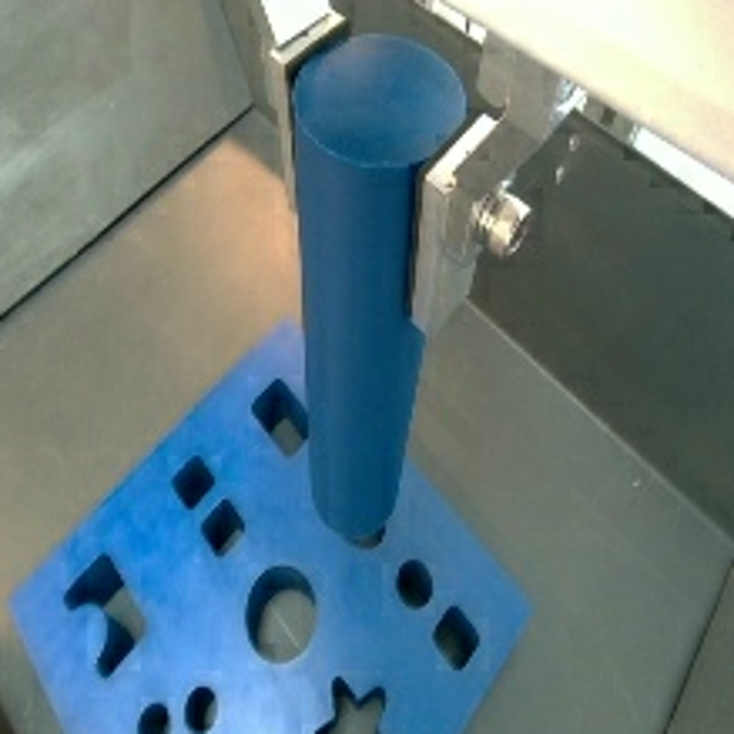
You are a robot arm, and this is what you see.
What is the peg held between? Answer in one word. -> Jaws
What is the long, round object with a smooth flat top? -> It is a blue cylindrical peg.
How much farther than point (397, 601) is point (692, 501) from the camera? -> About 3.2 inches.
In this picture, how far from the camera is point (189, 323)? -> About 17.5 inches.
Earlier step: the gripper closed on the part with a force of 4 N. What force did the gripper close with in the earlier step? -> 4 N
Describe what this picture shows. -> A metal gripper holds a blue cylinder above a blue board with variously shaped holes, which lies on a grey surface.
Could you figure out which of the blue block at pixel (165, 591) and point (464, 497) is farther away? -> Point (464, 497).
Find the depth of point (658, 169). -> About 11.3 inches.
